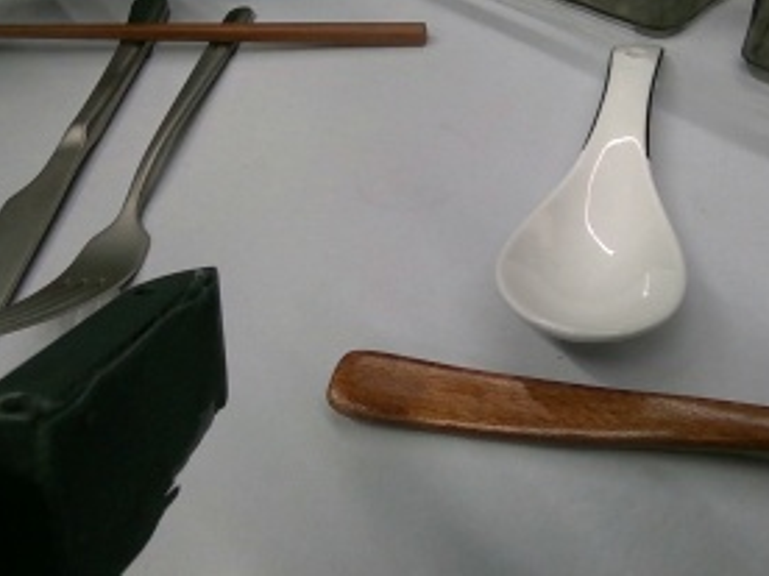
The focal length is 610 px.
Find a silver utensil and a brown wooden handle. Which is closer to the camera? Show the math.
Silver utensil: at (110, 262), depth ≈ 18.2 cm
Brown wooden handle: at (391, 388), depth ≈ 13.7 cm
Depths: 13.7 < 18.2
Closer: brown wooden handle
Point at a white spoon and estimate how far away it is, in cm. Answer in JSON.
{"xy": [592, 262], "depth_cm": 14.4}
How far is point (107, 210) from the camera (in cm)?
20.0
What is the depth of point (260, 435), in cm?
14.0
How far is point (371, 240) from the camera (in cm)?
17.4
